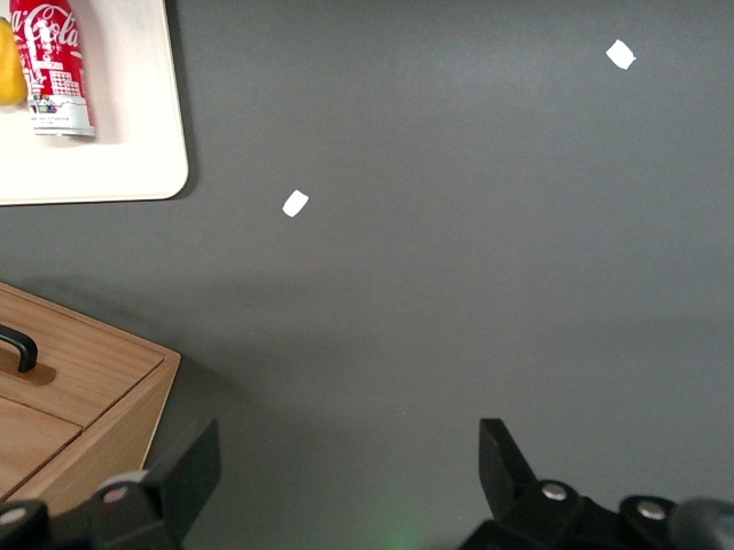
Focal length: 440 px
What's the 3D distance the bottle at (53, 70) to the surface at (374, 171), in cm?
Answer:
The distance is about 33.4 cm.
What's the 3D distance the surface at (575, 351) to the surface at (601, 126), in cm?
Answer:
The distance is about 26.1 cm.
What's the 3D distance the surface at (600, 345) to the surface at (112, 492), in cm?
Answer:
The distance is about 55.2 cm.
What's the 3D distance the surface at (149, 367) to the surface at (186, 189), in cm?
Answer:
The distance is about 20.6 cm.
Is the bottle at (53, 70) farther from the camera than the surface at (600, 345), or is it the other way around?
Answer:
It's the surface at (600, 345).
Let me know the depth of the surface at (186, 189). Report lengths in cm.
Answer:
49.2 cm.
